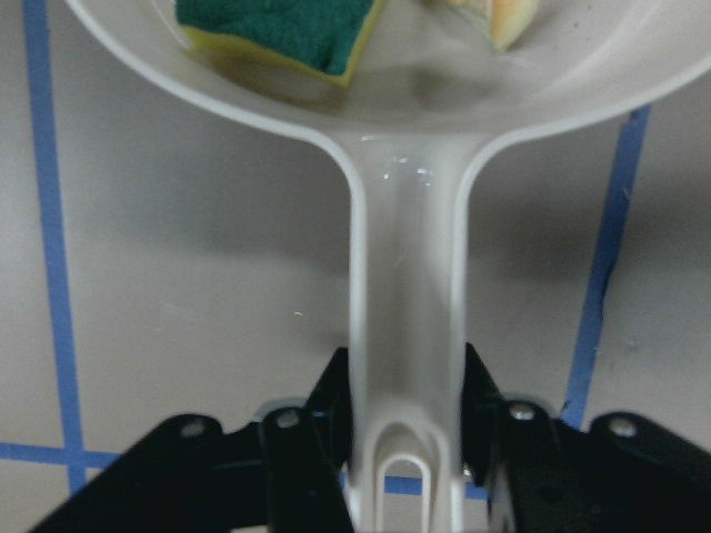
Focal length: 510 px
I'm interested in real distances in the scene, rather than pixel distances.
Measured point to point, the spot at pixel <547, 272> and the spot at pixel <484, 21> are 10.2 cm apart.
From the look of it, the spot at pixel <340, 295> is 22.0 cm from the camera.
The spot at pixel <484, 21> is at a depth of 17.3 cm.
The spot at pixel <282, 21> lies at a distance from the spot at pixel <206, 18> of about 2.4 cm.
The range from the camera to the spot at pixel <206, 18> is 16.2 cm.
